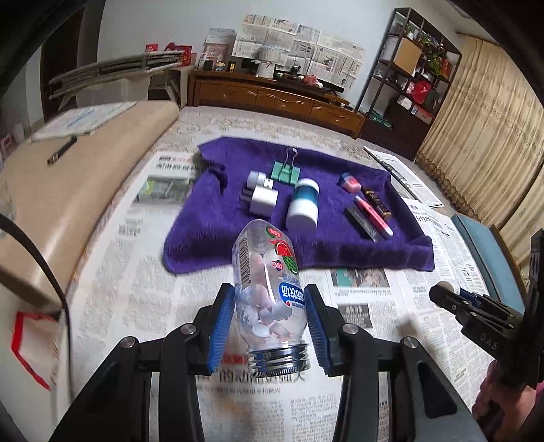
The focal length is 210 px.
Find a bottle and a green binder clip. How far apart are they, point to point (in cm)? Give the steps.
Bottle: at (271, 309), depth ≈ 8.6 cm
Green binder clip: at (286, 174), depth ≈ 31.0 cm
Gap in the image plane ≈ 12.9 cm
Depth gap = 31.0 - 8.6 = 22.4 cm
Distance = √(gap in the image plane² + depth gap²) = √(12.9² + 22.4²) = 25.8 cm
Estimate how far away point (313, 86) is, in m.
1.610
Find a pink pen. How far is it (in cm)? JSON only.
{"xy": [378, 223], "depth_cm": 29.1}
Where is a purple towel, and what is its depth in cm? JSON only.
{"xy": [212, 218], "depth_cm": 19.8}
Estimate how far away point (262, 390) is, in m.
0.134
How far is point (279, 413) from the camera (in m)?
0.122
